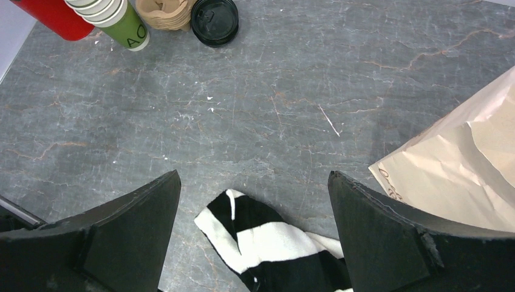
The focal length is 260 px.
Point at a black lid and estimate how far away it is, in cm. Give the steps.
Location: (220, 17)
Opposite edges: (190, 23), (238, 23)
Span in pixels = 238 - 190 = 48 px
Actual span ≈ 9.2 cm
Distance = focal length * actual span / span in pixels = 260 * 9.2 / 48 = 49.8 cm
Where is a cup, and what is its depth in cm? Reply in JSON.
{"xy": [122, 25], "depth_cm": 49.2}
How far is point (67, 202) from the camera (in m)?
0.516
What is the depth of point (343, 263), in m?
0.394
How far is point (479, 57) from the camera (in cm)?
45.4
